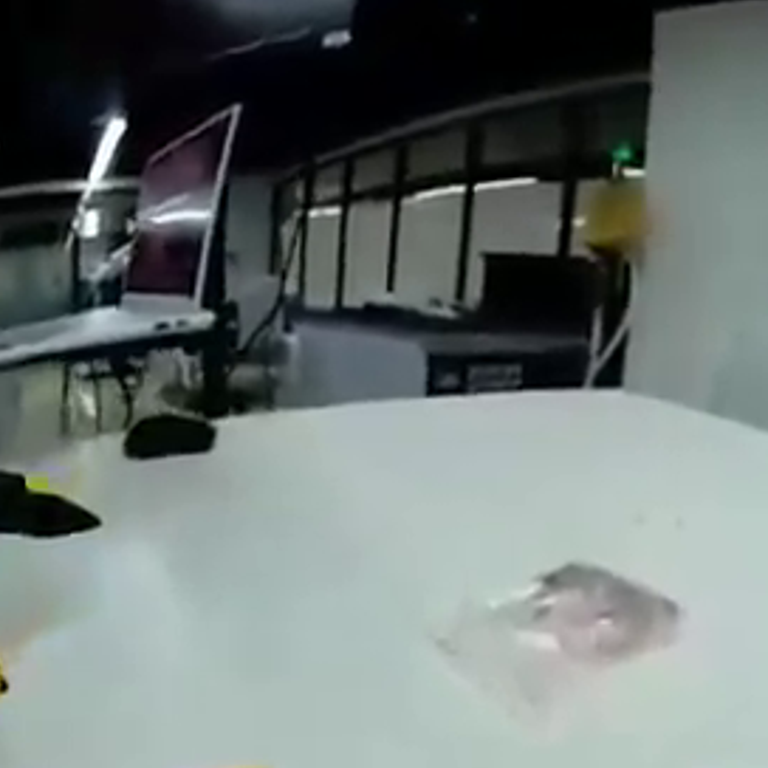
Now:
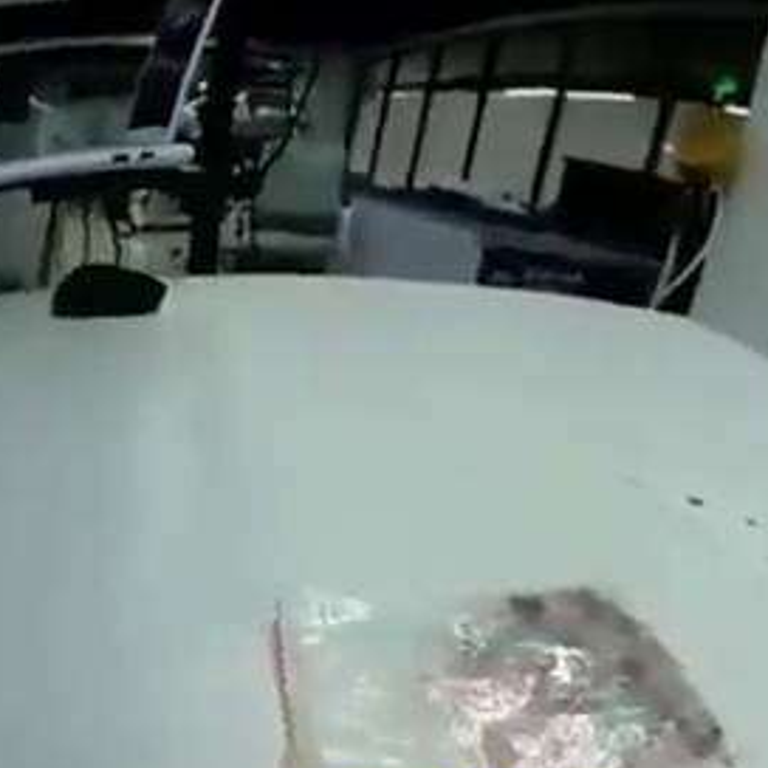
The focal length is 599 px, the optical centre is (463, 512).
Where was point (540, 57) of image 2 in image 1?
[448, 155]
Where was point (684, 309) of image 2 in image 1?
[618, 380]
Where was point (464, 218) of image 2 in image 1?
[404, 329]
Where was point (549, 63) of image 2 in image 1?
[456, 159]
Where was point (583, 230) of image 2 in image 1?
[513, 321]
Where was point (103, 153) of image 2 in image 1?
[144, 322]
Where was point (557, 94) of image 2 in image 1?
[466, 190]
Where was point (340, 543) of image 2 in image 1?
[437, 575]
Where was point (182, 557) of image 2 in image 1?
[347, 594]
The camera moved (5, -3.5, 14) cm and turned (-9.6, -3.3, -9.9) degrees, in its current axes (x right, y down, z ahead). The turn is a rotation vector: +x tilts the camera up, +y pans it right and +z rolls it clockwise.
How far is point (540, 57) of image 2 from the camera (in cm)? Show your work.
Match in image 1: (448, 155)
Lens distortion: too large to triangulate
Depth by eye: about 328.2 cm
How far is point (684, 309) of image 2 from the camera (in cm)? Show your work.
Match in image 1: (618, 380)
Lens distortion: too large to triangulate
Depth by eye: about 234.0 cm
